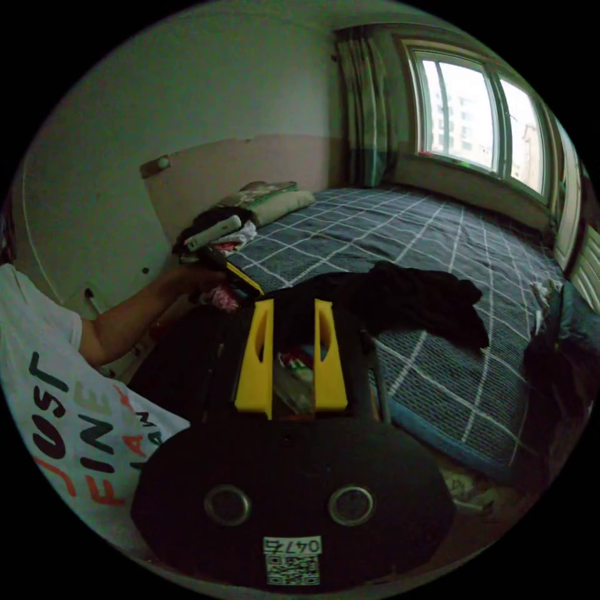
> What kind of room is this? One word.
Bedroom
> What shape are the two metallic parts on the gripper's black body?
Round, like discs
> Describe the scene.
A dim bedroom is seen through a fisheye lens, with a bed covered in a dark grey-blue checked spread and dark clothing lying on it. A black gripper with yellow jaws is in the foreground, and a person in a white printed shirt reaches in from the left. A bright window with a curtain beside it is at the upper right.
> dist the spot at (317,249) to the point at pixel (270,202)? Answer in centimetres. No need to be exact.
56 cm
